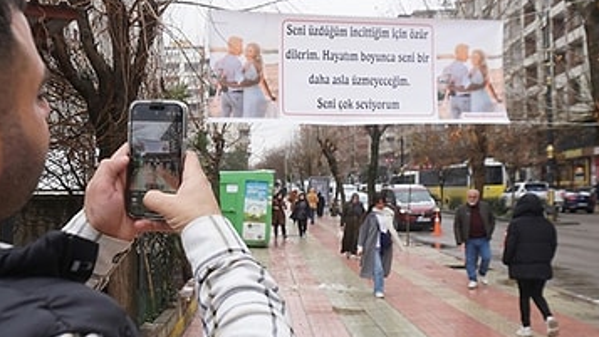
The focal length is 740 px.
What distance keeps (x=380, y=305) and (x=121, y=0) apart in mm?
7524

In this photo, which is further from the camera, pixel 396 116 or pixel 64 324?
pixel 396 116

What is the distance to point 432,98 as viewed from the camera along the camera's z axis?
6839 mm

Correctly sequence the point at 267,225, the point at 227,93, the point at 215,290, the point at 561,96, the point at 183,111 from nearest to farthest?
the point at 215,290 < the point at 183,111 < the point at 227,93 < the point at 561,96 < the point at 267,225

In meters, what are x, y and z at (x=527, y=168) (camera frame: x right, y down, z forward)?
(17.50, 0.06, 59.30)

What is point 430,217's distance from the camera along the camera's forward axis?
30.4m

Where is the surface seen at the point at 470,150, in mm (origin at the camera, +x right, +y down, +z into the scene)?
(7815, -821, 35094)

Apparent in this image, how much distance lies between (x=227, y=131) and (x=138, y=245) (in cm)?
1211

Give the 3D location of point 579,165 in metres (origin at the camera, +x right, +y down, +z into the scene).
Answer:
(20.80, -0.18, 57.82)

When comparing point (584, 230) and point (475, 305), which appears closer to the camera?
point (475, 305)

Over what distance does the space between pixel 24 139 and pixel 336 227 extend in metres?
33.7

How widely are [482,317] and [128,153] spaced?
956 cm

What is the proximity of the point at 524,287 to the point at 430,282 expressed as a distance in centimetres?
535

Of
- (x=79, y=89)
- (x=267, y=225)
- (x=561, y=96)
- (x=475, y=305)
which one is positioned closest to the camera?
(x=79, y=89)

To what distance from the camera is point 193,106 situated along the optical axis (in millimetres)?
8461

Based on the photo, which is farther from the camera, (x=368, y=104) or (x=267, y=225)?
(x=267, y=225)

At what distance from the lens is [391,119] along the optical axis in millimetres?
6505

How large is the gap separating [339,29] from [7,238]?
3.25 meters

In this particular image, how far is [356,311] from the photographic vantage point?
10.9 m

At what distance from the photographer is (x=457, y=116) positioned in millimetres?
6917

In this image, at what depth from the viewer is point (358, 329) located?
9482 millimetres

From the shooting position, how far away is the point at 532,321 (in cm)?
1006

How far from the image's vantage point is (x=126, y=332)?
0.96 m
